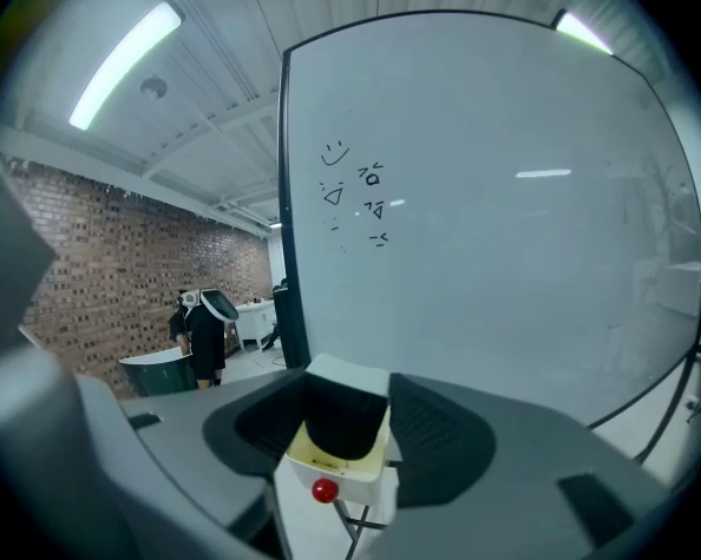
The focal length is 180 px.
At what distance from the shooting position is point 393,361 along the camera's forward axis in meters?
0.210

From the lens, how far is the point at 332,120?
0.211 m

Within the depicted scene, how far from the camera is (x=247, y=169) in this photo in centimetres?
217.7

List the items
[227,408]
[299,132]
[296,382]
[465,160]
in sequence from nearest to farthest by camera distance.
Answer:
[227,408] → [296,382] → [465,160] → [299,132]

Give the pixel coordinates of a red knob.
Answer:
[325, 489]

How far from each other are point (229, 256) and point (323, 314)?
12.259 ft

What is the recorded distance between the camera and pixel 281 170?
241 millimetres

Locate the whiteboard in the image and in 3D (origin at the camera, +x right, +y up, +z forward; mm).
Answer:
(491, 217), at (159, 71, 164)

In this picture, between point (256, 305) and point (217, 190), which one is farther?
point (256, 305)

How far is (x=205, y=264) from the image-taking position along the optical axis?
2.479m

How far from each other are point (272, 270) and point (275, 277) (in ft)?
0.668

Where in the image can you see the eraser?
[336,428]

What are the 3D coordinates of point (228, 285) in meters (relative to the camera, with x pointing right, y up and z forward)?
(-2.323, -0.110, 2.992)

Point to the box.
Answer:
(359, 486)

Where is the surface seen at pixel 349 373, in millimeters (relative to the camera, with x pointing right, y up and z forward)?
(0, -56, 99)

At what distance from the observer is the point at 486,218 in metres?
0.166

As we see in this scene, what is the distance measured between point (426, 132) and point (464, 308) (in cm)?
22.0

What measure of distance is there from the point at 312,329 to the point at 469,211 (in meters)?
0.249

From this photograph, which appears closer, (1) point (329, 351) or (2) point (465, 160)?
(2) point (465, 160)

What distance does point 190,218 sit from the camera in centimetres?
217.1

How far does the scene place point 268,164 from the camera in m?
2.251
